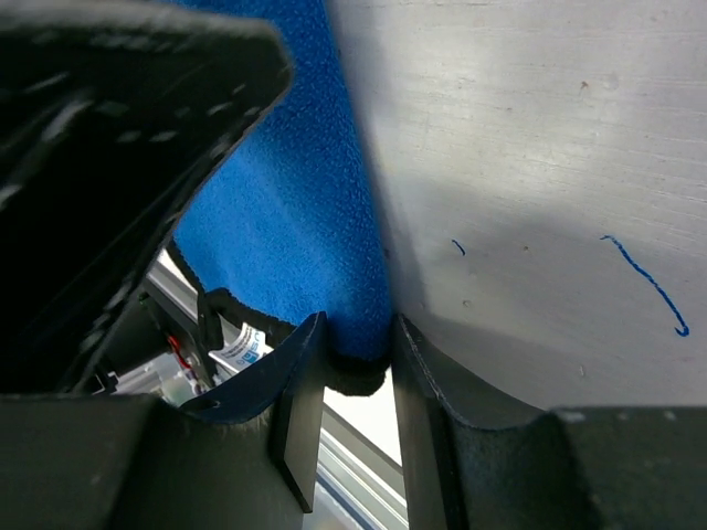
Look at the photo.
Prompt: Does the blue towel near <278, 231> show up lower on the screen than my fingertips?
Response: No

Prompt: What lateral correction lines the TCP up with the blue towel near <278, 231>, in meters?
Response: Left by 0.028 m

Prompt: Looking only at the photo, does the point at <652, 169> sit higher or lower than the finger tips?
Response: Higher

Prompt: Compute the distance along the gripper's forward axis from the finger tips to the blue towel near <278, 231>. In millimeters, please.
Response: Approximately 28 mm

